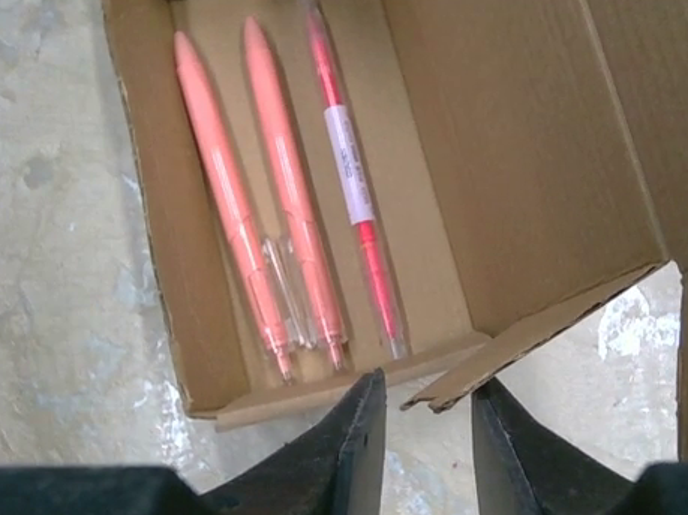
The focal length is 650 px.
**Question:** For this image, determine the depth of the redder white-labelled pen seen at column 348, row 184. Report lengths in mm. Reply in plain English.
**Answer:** The camera is 256 mm from the redder white-labelled pen seen at column 348, row 184.

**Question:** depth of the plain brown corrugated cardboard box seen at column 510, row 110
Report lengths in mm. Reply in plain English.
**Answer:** Somewhere near 170 mm.

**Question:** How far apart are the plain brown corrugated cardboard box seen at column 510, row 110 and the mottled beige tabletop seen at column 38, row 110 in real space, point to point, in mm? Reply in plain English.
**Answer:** I'd say 203 mm.

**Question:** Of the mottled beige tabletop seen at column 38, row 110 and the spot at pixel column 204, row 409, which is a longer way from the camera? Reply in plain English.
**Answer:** The mottled beige tabletop seen at column 38, row 110 is further.

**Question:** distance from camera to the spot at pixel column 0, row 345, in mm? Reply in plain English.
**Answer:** Roughly 265 mm.

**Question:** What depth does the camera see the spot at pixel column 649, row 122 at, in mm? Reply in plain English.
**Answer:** The camera is 108 mm from the spot at pixel column 649, row 122.

